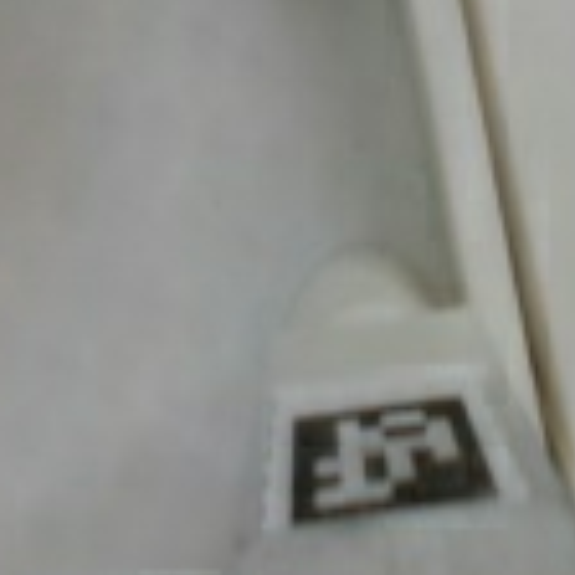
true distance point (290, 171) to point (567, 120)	4.9 cm.
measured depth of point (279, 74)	14.0 cm.
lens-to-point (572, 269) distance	11.4 cm.
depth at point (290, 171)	14.2 cm.
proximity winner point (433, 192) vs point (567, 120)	Point (567, 120).
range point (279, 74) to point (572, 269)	5.3 cm.
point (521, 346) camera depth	11.6 cm.
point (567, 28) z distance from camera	10.9 cm.
